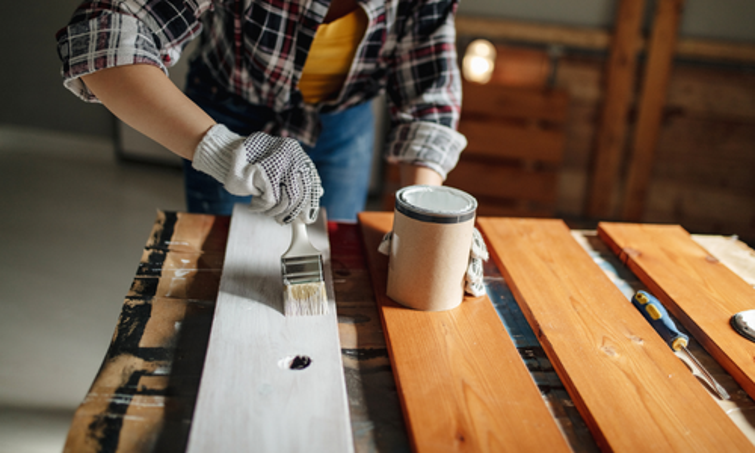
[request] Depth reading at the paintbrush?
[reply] 0.882 m
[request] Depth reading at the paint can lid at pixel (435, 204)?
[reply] 0.928 m
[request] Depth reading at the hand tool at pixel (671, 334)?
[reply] 0.893 m
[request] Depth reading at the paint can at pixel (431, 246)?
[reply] 0.862 m
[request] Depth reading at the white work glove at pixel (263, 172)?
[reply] 0.883 m
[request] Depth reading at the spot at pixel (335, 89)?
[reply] 1.203 m
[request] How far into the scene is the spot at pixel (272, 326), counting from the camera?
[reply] 0.838 m
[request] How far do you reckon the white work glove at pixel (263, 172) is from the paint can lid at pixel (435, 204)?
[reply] 0.209 m
